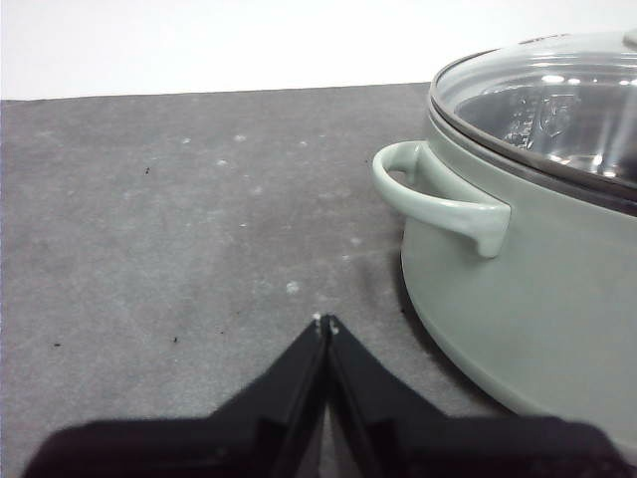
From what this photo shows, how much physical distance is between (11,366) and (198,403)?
4.80 inches

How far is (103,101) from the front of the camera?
2.264ft

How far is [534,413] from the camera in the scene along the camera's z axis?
205 mm

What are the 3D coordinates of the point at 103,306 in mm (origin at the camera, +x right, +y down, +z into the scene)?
(-154, 46, 313)

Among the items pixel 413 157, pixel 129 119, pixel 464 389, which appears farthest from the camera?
pixel 129 119

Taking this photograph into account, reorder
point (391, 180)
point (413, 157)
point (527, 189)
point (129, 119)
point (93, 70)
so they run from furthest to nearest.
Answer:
point (93, 70), point (129, 119), point (413, 157), point (391, 180), point (527, 189)

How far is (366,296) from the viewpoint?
318 millimetres

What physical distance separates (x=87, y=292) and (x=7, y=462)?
127 millimetres

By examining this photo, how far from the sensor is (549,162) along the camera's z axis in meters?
0.161

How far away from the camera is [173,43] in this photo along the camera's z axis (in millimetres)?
677

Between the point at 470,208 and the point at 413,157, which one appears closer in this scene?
the point at 470,208

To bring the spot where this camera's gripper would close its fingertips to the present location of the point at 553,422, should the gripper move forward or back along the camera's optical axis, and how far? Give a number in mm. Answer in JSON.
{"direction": "back", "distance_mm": 76}

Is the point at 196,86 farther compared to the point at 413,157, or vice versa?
the point at 196,86

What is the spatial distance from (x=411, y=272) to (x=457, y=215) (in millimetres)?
96

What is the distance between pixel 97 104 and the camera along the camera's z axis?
0.677m

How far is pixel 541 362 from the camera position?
0.628 ft

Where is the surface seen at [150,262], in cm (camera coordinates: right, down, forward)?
(-13.7, 1.8, 35.4)

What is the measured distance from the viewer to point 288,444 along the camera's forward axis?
0.245ft

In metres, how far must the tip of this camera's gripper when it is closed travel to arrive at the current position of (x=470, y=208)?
0.081

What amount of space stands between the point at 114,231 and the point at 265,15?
439 millimetres

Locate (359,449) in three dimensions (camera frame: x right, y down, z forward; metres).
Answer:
(0.006, 0.036, 0.078)

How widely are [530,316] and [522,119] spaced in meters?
0.174

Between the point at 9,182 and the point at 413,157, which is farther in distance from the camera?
the point at 9,182

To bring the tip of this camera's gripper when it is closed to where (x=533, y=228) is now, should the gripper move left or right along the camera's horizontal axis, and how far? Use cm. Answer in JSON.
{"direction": "right", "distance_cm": 7.9}

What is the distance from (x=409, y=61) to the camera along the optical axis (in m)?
0.732

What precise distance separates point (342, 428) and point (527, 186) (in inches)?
4.62

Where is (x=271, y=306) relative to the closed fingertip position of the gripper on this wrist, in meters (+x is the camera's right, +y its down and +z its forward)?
(-0.038, 0.019, 0.179)
